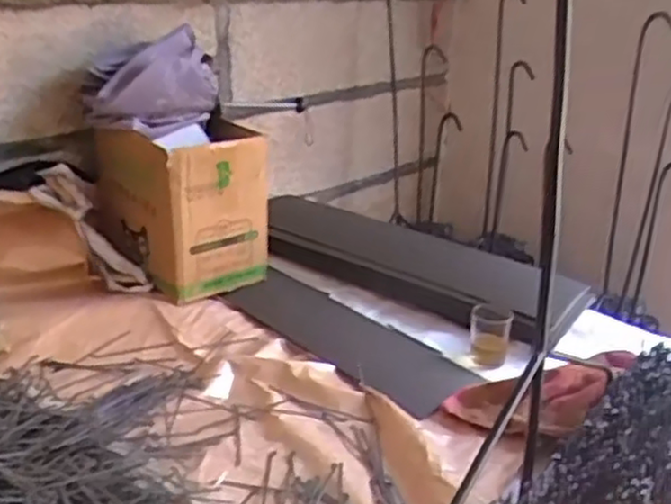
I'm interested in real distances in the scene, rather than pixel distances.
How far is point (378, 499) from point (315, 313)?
0.466 meters

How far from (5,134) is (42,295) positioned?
27.2 centimetres

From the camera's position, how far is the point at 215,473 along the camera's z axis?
755 millimetres

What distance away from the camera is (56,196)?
1.150 metres

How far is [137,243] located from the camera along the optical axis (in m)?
1.194

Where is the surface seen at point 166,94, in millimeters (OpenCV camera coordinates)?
(-263, -245, 1110)

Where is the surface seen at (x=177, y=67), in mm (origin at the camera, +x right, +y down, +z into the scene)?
(-244, -285, 1101)

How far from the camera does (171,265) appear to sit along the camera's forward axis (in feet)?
3.698

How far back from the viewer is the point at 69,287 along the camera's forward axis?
1098 millimetres

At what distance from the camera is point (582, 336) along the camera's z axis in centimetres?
111.3

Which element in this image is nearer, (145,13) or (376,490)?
(376,490)

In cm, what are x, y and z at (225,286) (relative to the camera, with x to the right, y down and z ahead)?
(-17.7, 5.6, 114.3)

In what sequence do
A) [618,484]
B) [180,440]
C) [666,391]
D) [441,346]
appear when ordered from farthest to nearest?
[441,346], [180,440], [666,391], [618,484]

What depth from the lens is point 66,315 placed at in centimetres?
103.3

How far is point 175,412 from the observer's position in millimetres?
837

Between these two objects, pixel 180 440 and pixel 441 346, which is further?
pixel 441 346

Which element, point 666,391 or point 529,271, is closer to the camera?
point 666,391

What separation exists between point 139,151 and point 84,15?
254mm

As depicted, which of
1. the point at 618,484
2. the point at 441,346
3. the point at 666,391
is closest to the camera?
the point at 618,484

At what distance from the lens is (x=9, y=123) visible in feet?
3.688

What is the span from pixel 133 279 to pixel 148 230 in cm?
8.4

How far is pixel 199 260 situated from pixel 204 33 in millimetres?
532

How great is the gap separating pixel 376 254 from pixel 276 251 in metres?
0.199
